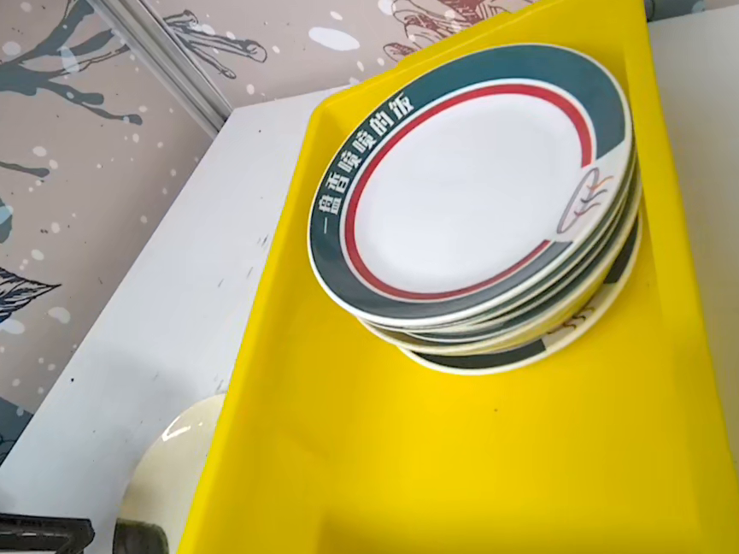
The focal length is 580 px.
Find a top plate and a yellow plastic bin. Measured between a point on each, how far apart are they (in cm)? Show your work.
Top plate: at (473, 182), depth: about 36.2 cm
Yellow plastic bin: at (417, 509), depth: about 33.2 cm
Offset across the image: about 18.5 cm
Depth offset = 36.2 - 33.2 = 3.0 cm
Distance = sqrt(offset across the image^2 + depth offset^2) = sqrt(18.5^2 + 3.0^2) = 18.7 cm
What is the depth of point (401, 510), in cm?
33.8
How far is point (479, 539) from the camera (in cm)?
30.5
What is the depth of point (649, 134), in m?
0.271
